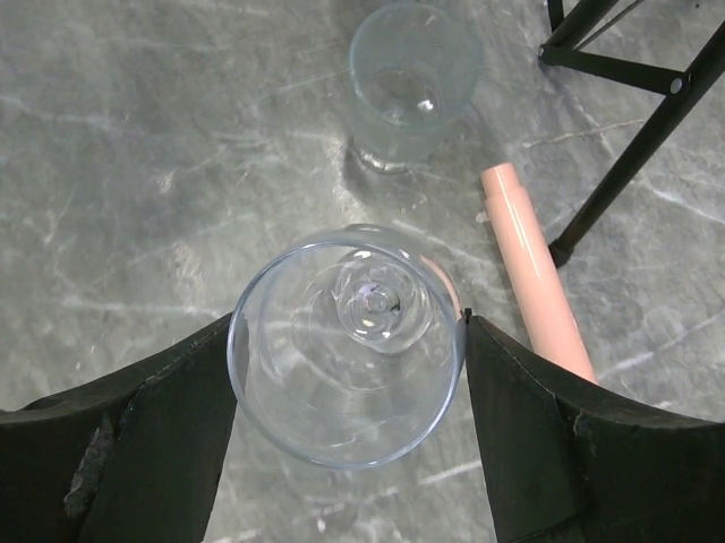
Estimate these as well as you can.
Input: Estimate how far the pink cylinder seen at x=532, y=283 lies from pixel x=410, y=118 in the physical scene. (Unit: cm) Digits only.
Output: 15.4
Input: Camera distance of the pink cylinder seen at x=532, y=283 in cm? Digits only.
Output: 31.2
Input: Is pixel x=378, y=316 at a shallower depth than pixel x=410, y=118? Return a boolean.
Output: True
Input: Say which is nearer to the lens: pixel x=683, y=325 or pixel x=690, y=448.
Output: pixel x=690, y=448
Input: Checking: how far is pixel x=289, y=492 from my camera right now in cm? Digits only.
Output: 32.2
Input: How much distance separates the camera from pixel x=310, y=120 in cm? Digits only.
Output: 33.7
